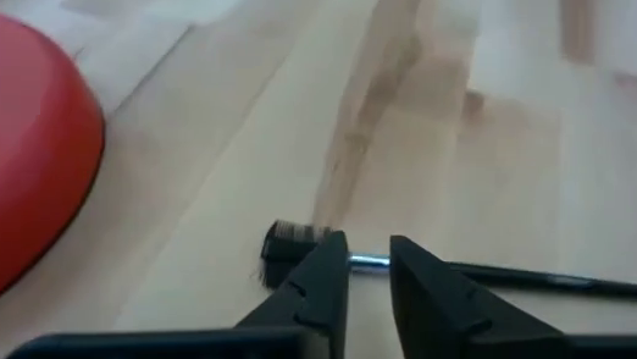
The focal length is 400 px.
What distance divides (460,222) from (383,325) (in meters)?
0.05

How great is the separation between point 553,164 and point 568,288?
0.06 meters

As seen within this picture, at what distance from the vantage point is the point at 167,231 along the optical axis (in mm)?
140

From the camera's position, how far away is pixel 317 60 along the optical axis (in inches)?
7.64

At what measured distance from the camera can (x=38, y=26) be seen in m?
0.20

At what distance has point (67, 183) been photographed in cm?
13.7

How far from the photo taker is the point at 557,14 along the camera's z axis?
22.2 cm

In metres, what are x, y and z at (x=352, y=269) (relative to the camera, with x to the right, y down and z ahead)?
(0.011, 0.030, 0.132)

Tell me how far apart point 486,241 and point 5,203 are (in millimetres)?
154

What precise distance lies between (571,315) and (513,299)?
18 mm

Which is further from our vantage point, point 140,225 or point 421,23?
point 421,23

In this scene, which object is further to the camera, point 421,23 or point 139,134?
point 421,23

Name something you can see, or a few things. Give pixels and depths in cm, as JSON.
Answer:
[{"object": "silvery ferrule", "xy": [367, 263], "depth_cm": 13.2}, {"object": "dark-handled brush", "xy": [553, 281], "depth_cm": 12.8}]

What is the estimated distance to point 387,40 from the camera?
0.20 metres

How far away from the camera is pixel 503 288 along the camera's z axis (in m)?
0.13

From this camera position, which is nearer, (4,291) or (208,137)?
(4,291)

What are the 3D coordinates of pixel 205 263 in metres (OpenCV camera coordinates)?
(-0.037, 0.028, 0.133)

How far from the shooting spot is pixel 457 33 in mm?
209
